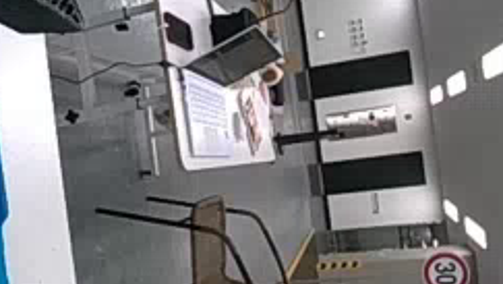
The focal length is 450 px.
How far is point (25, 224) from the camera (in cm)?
53.0
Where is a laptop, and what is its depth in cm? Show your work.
Position in the image: (247, 50)
Opposite edges: (204, 76), (269, 40)
Size in pixels = √((269 − 204)² + (76 − 40)²) = 74 px
True size ≈ 21.9 cm
Depth = focal length × true size ÷ size in pixels = 450 × 21.9 ÷ 74 = 133.2 cm
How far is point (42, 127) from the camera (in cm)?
58.1
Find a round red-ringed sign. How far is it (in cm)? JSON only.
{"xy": [444, 270], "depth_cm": 451.2}
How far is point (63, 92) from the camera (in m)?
1.827
